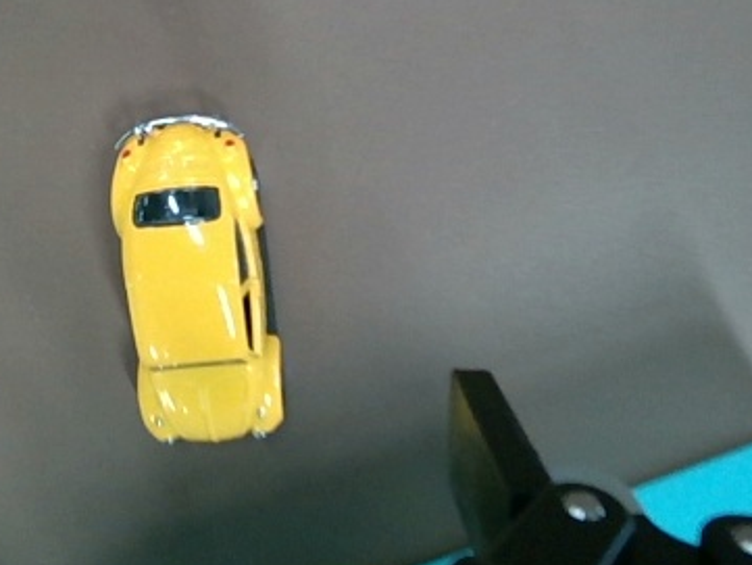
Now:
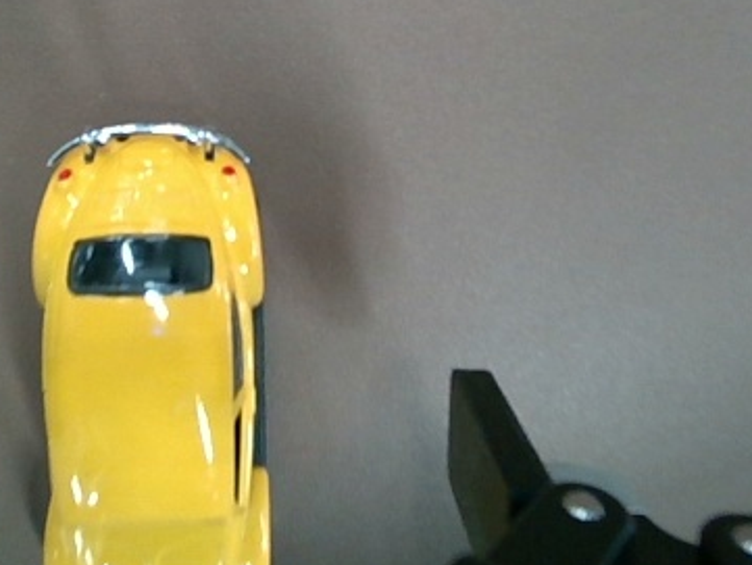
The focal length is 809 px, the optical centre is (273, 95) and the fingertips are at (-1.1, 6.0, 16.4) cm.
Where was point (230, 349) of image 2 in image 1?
[235, 254]
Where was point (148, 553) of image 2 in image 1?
[201, 389]
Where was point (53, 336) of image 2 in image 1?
[128, 255]
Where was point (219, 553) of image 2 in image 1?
[245, 385]
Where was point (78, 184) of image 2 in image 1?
[135, 159]
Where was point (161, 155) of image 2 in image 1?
[186, 136]
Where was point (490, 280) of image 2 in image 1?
[423, 198]
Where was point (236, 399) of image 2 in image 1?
[243, 285]
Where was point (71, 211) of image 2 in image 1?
[132, 177]
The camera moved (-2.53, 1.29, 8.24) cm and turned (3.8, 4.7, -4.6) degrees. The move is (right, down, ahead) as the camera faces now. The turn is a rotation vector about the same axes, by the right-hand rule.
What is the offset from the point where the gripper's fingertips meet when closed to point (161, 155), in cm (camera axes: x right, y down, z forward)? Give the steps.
Match in image 1: (186, 136)
Lens distortion: small
Without the rotation = (186, 136) rotated by (-3.8, -4.7, 4.6) degrees = (112, 181)
Shift in x = 112 - 161 = -49 px
Pixels from centre = 112 - 273 = -161 px
Depth = (focal length * move right - pixels from centre * move ahead) / shift = (809 * (-2.53) - (-161) * 8.24) / (-49) = (-2046.77 - (-1326.64)) / (-49) = -720.13 / (-49) = 14.7 cm
Right of the camera = (x - centre x) * depth / focal length = (161 - 273) * 14.7 / 809 = -2.0 cm
Down from the camera = (y - centre y) * depth / focal length = (155 - 95) * 14.7 / 809 = 1.1 cm
From the fingertips = (right, down, depth) - fingertips = (-2.0, 1.1, 14.7) - (-1.1, 6.0, 16.4) = (-0.9, -4.9, -1.7) cm
If I closed now, would that point be between the fingertips? no
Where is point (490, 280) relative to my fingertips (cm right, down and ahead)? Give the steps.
Match in image 1: (423, 198)
Lens distortion: small
Without the rotation = (423, 198) rotated by (-3.8, -4.7, 4.6) degrees = (346, 261)
Shift in x = 346 - 490 = -144 px
Pixels from centre = 346 - 273 = 73 px
Depth = (focal length * move right - pixels from centre * move ahead) / shift = (809 * (-2.53) - 73 * 8.24) / (-144) = (-2046.77 - 601.52) / (-144) = -2648.29 / (-144) = 18.4 cm
Right of the camera = (x - centre x) * depth / focal length = (490 - 273) * 18.4 / 809 = 4.9 cm
Down from the camera = (y - centre y) * depth / focal length = (280 - 95) * 18.4 / 809 = 4.2 cm
From the fingertips = (right, down, depth) - fingertips = (4.9, 4.2, 18.4) - (-1.1, 6.0, 16.4) = (6.0, -1.8, 2.0) cm
If I closed now, would that point be between the fingertips? no
